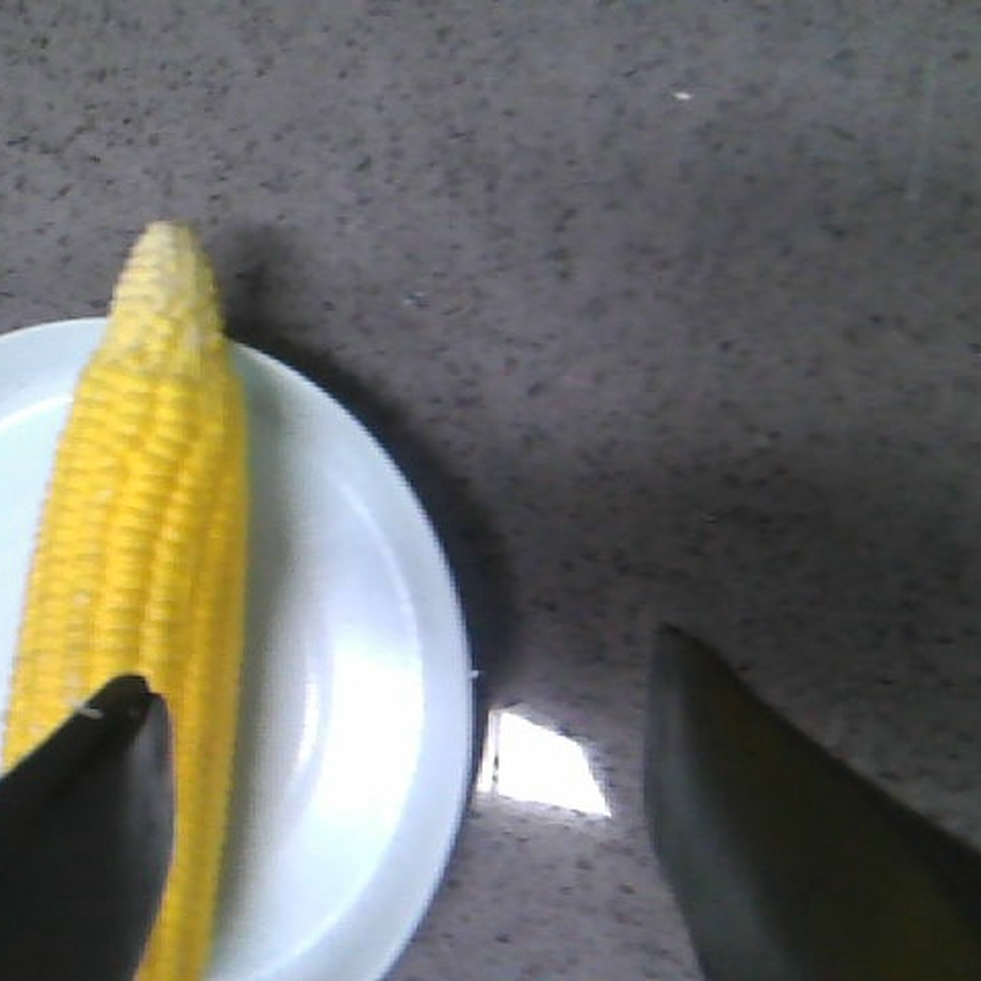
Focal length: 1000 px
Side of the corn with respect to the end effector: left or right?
left
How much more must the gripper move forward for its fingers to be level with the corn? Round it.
8 centimetres
